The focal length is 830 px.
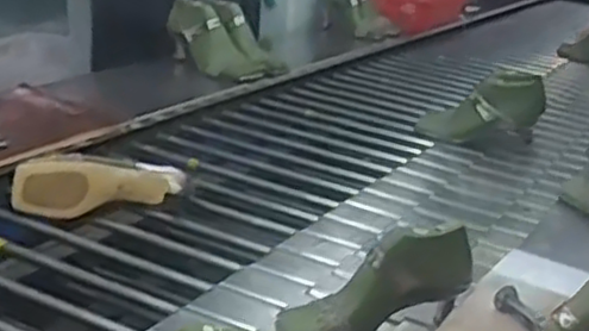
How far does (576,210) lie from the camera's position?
48.11 inches

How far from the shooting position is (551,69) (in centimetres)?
275.7

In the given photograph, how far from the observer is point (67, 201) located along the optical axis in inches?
46.70

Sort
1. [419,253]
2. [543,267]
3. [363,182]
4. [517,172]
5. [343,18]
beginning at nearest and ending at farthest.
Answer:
[419,253], [543,267], [363,182], [517,172], [343,18]

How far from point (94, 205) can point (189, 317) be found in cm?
29.7

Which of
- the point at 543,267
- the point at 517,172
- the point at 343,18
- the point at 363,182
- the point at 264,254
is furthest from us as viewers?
the point at 343,18

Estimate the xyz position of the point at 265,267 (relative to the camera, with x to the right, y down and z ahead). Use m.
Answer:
(-0.035, 0.131, 1.082)

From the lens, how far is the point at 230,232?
46.30 inches

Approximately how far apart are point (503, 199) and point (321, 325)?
1.973ft

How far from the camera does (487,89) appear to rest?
5.118ft

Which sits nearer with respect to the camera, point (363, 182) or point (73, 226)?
point (73, 226)

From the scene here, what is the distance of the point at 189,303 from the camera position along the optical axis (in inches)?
39.03

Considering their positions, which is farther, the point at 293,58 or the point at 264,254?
the point at 293,58

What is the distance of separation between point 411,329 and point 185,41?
1043 millimetres

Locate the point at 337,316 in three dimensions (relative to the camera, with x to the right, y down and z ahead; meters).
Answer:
(0.046, 0.162, 0.890)

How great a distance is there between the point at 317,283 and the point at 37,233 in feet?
1.256

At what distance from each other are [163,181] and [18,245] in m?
0.205

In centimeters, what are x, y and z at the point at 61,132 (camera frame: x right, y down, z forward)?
(-36.1, -5.0, 137.7)

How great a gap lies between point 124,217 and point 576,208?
67.6 centimetres

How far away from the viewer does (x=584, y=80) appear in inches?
109.75

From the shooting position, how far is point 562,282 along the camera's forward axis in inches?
38.47

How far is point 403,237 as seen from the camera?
0.897 metres

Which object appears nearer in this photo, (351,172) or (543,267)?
(543,267)
